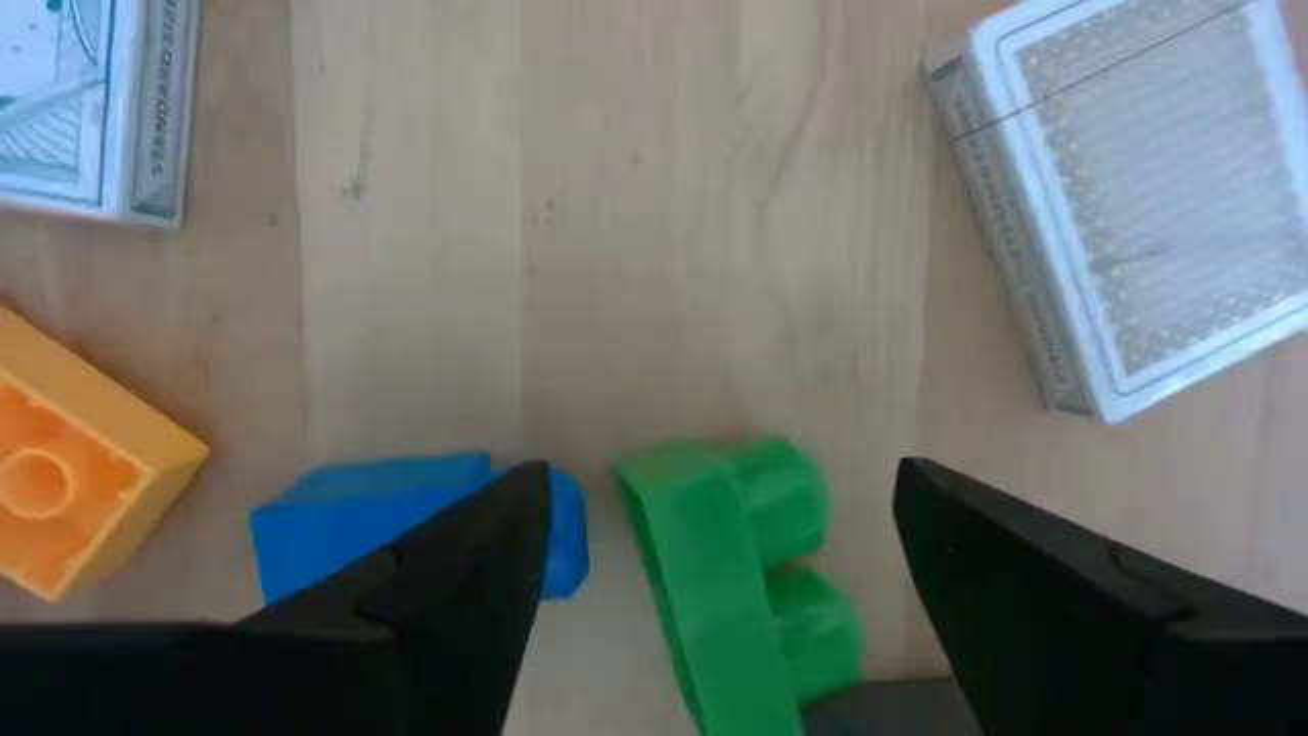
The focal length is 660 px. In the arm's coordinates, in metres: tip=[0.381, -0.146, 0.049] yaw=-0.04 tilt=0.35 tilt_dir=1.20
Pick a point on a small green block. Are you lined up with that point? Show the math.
Small green block: pixel (740, 573)
Going straight down, the gripper lands at: (703, 468)
Gap right in the image ≈ 0.007 m
Gap up in the image ≈ -0.020 m
Image right, in the arm's axes = (cos(yaw), sin(yaw)) = (cos(-0.04), sin(-0.04)) = (0.999, -0.040)
Image up, in the arm's axes = (-sin(yaw), cos(yaw)) = (0.040, 0.999)
Move = gap right × image right + gap up × image up = 0.007 × (0.999, -0.040) + (-0.020) × (0.040, 0.999) = (0.006, -0.020) m
Target = tip + move = (0.381, -0.146) + (0.006, -0.020) = (0.387, -0.166) m
Length of the move = √(0.006² + (-0.020)²) = 0.021 m
Lined up (within 0.02 m)? 0.021 ≥ 0.02, so no
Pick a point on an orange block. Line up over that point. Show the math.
Orange block: pixel (74, 481)
Going straight down, the gripper lands at: (703, 468)
Gap right in the image ≈ -0.116 m
Gap up in the image ≈ -0.002 m
Image right, in the arm's axes = (cos(yaw), sin(yaw)) = (cos(-0.04), sin(-0.04)) = (0.999, -0.040)
Image up, in the arm's axes = (-sin(yaw), cos(yaw)) = (0.040, 0.999)
Move = gap right × image right + gap up × image up = -0.116 × (0.999, -0.040) + (-0.002) × (0.040, 0.999) = (-0.116, 0.003) m
Target = tip + move = (0.381, -0.146) + (-0.116, 0.003) = (0.265, -0.143) m
Length of the move = √((-0.116)² + 0.003²) = 0.116 m
Lined up already (within 0.02 m)? 0.116 ≥ 0.02, so no
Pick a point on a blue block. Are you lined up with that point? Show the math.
Blue block: pixel (379, 520)
Going straight down, the gripper lands at: (703, 468)
Gap right in the image ≈ -0.059 m
Gap up in the image ≈ -0.008 m
Image right, in the arm's axes = (cos(yaw), sin(yaw)) = (cos(-0.04), sin(-0.04)) = (0.999, -0.040)
Image up, in the arm's axes = (-sin(yaw), cos(yaw)) = (0.040, 0.999)
Move = gap right × image right + gap up × image up = -0.059 × (0.999, -0.040) + (-0.008) × (0.040, 0.999) = (-0.059, -0.006) m
Target = tip + move = (0.381, -0.146) + (-0.059, -0.006) = (0.322, -0.152) m
Length of the move = √((-0.059)² + (-0.006)²) = 0.059 m
Lined up (within 0.02 m)? 0.059 ≥ 0.02, so no
